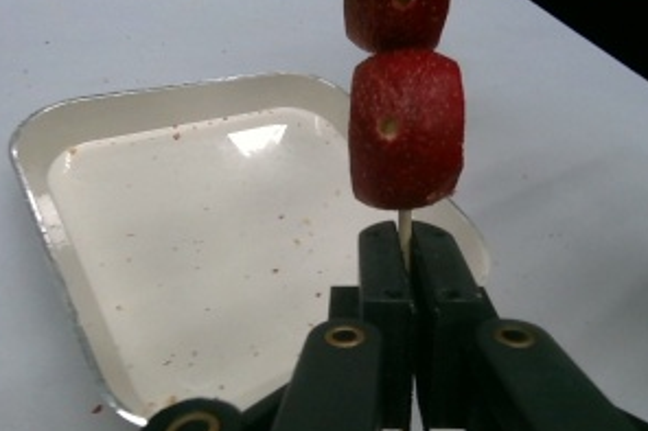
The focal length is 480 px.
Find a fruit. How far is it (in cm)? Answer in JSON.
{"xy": [408, 99], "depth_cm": 8.0}
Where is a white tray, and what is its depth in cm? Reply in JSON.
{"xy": [202, 217], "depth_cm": 19.0}
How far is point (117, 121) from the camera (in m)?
0.204
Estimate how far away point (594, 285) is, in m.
0.229
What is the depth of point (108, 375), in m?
0.133
